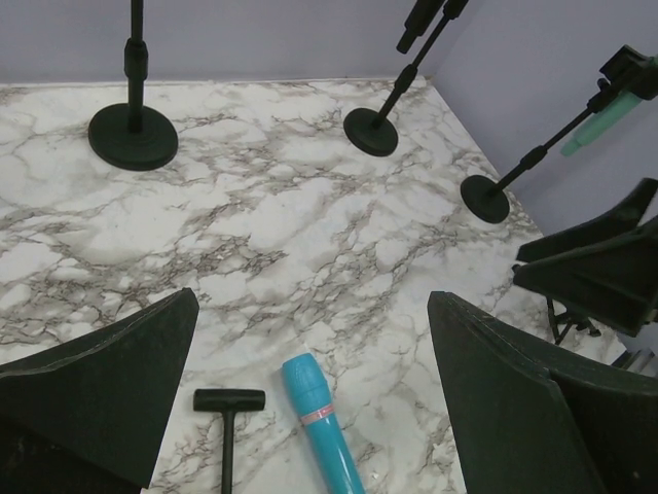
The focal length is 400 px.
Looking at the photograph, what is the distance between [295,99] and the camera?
72.0 centimetres

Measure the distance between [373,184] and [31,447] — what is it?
65.1cm

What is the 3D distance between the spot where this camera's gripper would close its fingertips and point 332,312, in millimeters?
391

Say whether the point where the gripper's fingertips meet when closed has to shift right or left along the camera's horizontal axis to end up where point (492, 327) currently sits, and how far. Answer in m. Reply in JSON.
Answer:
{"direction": "right", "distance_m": 0.048}

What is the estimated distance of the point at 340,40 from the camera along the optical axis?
0.731m

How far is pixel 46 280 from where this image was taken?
41.7cm

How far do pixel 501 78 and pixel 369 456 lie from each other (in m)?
0.787

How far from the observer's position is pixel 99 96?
557 mm

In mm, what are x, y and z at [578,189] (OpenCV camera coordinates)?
(487, -122, 788)

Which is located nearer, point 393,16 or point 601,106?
point 601,106

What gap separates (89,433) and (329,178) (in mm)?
596

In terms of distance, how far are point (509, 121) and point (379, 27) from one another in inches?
13.49

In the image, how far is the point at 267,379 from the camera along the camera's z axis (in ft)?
1.504

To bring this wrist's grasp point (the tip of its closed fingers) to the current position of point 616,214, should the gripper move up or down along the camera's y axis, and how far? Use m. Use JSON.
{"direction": "up", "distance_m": 0.050}

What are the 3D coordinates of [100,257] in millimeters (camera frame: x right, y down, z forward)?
(-261, 7, 451)

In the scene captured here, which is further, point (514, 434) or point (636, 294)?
point (636, 294)

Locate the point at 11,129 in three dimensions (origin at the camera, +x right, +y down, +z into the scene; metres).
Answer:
(-0.388, -0.149, 0.483)

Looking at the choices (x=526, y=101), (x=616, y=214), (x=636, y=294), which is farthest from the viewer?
(x=526, y=101)

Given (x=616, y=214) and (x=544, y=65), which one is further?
(x=544, y=65)

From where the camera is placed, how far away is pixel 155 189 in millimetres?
521

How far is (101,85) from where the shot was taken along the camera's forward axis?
1.862 ft

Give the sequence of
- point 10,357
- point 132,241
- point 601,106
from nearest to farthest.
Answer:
point 10,357
point 132,241
point 601,106

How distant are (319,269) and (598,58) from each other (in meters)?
0.631

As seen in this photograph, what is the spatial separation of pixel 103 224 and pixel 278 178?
248mm

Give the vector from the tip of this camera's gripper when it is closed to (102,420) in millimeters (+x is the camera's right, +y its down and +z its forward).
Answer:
(-45, 19, -61)

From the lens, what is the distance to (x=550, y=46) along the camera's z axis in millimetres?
763

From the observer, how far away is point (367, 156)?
720 millimetres
